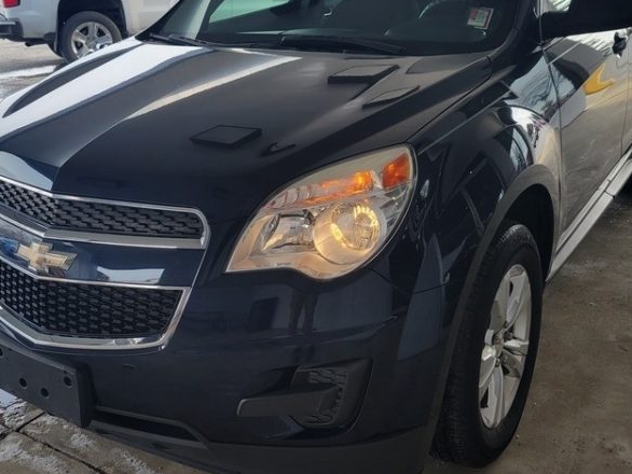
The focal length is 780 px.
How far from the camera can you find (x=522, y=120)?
2348 mm

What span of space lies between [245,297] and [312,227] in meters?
0.23

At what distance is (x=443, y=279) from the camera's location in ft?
6.26

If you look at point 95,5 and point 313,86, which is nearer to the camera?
point 313,86

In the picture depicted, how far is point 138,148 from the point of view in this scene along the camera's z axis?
203 centimetres

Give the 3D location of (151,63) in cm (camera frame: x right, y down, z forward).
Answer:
(-60, -64, 280)

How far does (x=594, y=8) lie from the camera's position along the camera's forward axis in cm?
263

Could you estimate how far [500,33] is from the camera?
2.61 meters

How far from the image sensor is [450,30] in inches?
107

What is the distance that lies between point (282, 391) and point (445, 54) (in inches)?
50.5

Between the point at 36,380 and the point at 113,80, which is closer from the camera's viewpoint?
the point at 36,380

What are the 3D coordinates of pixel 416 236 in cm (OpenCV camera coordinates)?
(24, 0, 187)

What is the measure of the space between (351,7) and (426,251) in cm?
146

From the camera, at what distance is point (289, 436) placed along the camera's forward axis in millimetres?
1859

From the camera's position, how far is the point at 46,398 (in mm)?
2002

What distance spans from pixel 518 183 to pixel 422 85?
0.39m

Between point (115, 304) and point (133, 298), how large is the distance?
0.18ft

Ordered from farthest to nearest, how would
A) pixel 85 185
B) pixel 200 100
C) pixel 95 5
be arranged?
pixel 95 5, pixel 200 100, pixel 85 185

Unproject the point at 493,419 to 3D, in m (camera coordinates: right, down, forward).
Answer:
(0.53, 0.54, 2.42)

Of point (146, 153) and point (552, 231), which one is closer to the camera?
point (146, 153)

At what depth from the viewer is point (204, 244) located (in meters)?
1.81

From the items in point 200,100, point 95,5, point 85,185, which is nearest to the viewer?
point 85,185

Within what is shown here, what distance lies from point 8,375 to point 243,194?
0.84 meters
